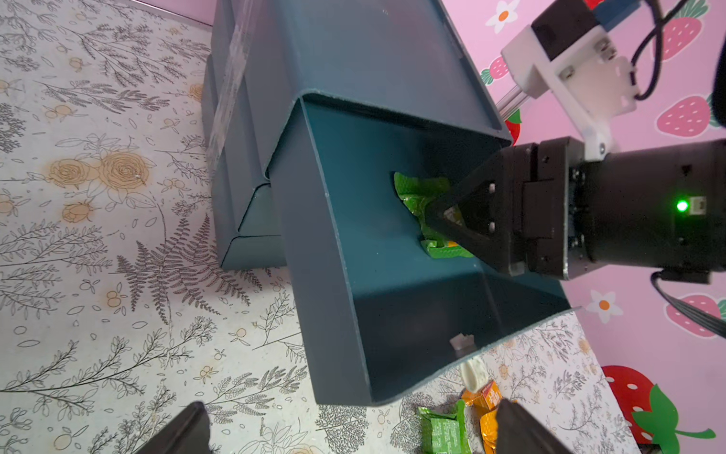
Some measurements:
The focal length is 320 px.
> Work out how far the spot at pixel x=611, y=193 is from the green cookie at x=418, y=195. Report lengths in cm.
approx. 12.8 cm
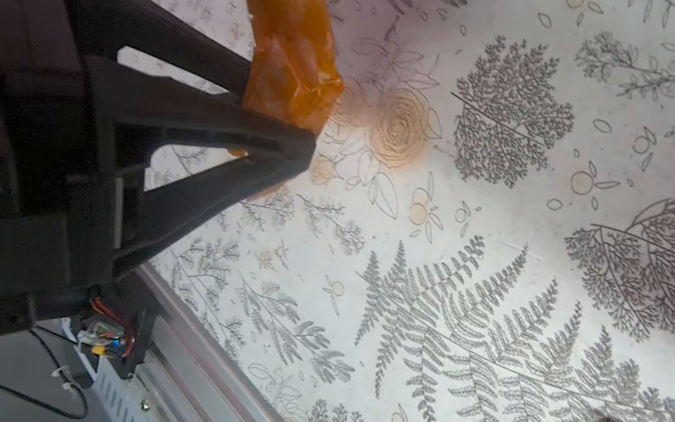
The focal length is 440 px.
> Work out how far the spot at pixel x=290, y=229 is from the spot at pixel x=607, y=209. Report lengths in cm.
approx. 18.4 cm
